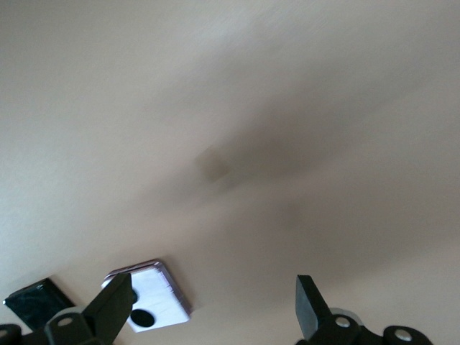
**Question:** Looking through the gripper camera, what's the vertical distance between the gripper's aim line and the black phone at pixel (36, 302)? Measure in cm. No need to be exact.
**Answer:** Down: 11 centimeters

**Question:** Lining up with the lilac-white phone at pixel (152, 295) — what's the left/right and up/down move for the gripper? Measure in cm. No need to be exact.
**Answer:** Left: 8 centimeters, then down: 8 centimeters

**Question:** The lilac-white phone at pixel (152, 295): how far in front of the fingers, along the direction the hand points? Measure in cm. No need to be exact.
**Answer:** 14 centimeters

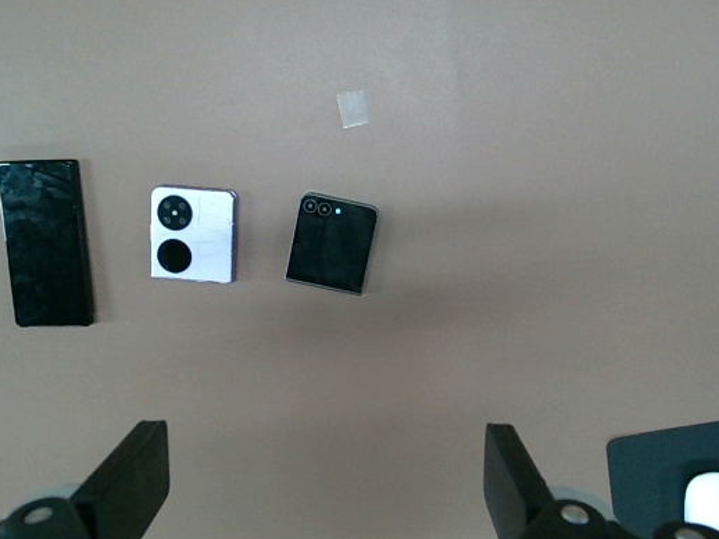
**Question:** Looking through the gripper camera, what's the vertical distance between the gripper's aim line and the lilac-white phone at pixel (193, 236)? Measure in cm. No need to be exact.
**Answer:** Up: 3 centimeters

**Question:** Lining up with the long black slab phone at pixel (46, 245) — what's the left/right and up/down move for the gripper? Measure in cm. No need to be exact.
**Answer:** Left: 28 centimeters, then up: 2 centimeters

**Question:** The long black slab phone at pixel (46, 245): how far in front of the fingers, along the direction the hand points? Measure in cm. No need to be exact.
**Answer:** 33 centimeters

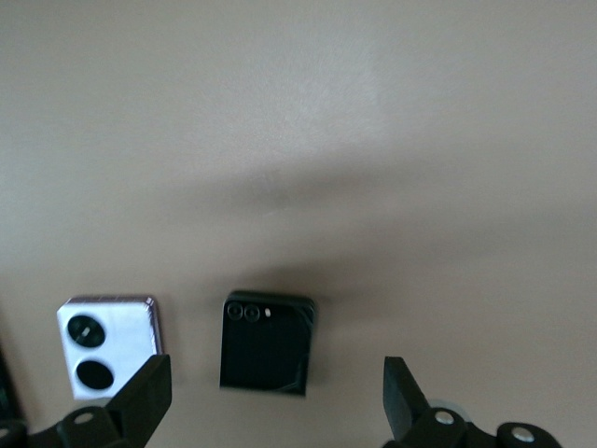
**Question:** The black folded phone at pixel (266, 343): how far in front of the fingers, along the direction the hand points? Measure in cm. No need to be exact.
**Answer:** 12 centimeters

